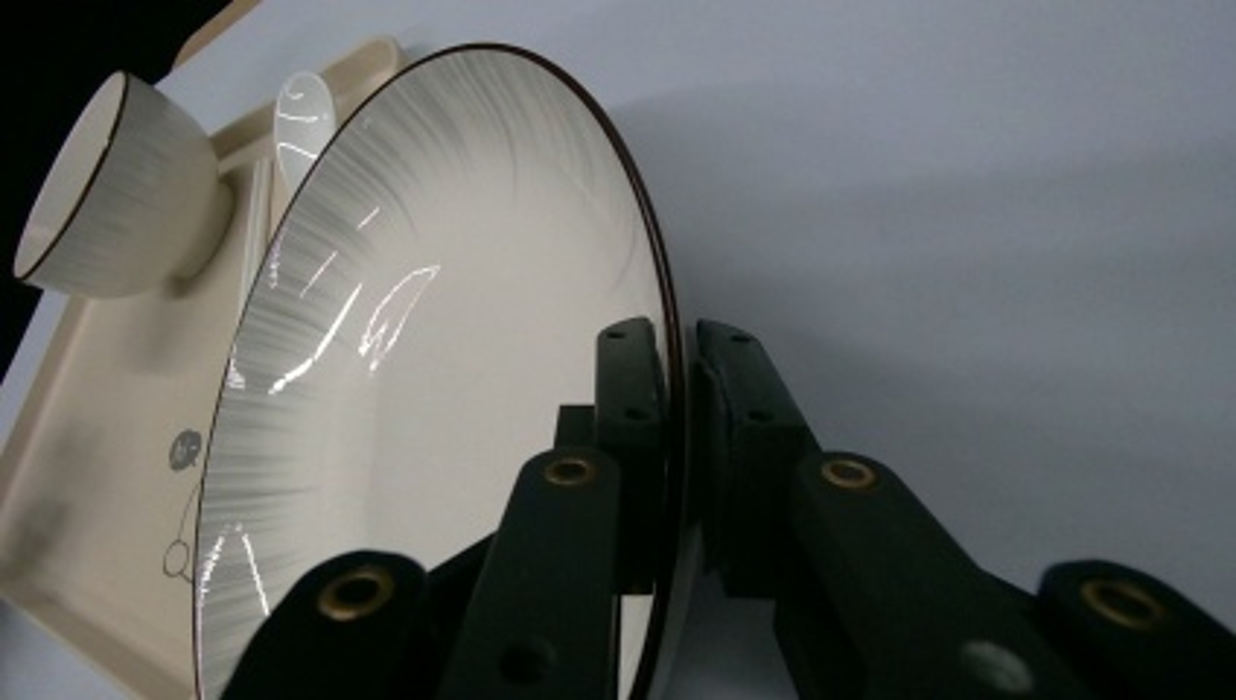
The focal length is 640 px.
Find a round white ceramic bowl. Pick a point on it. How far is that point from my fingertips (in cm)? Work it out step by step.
Where the fingertips would meet: at (667, 386), depth ≈ 11.2 cm
Round white ceramic bowl: at (126, 226), depth ≈ 28.5 cm
Forward = object depth − fingertip depth = 28.5 − 11.2 = 17.3 cm
Right of the fingertips ≈ -23.1 cm
Down from the fingertips ≈ -6.3 cm
Distance = √(forward² + right² + down²) = √(17.3² + (-23.1)² + (-6.3)²) = 29.5 cm
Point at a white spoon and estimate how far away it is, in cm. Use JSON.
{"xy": [307, 100], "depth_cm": 27.3}
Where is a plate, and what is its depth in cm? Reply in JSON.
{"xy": [371, 325], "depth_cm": 21.5}
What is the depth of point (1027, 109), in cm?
11.8
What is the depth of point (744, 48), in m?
0.16
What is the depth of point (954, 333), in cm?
11.4
